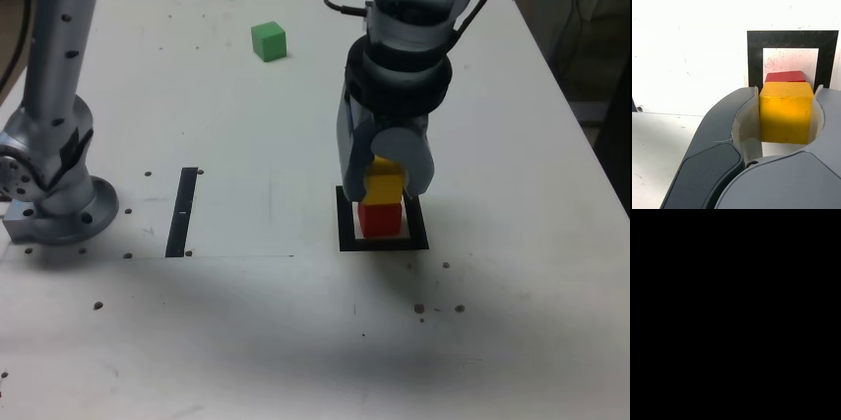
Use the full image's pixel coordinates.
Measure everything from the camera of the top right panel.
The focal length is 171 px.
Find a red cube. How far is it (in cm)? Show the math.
Position in the image: (784, 77)
Endpoints: (766, 76), (804, 75)
Size in the image = √((804 − 766)² + (76 − 75)²) = 38 px
Real size ≈ 4.1 cm
Depth = focal length × real size / size in the image = 171 × 4.1 / 38 = 18.4 cm
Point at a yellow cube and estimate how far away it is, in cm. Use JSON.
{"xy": [785, 113], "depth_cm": 11.9}
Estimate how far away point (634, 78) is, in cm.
22.8
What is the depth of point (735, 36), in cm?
19.1
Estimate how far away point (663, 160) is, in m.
0.287
